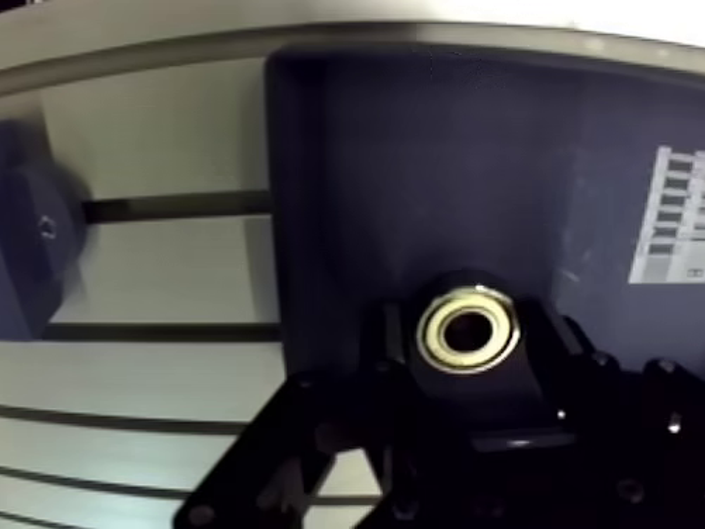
Tell me how wide the small metal bearing is. In centimetres, please.

~3.4 centimeters.

Distance of the small metal bearing from the lens? In centimetres, please.

~17.7 centimeters.

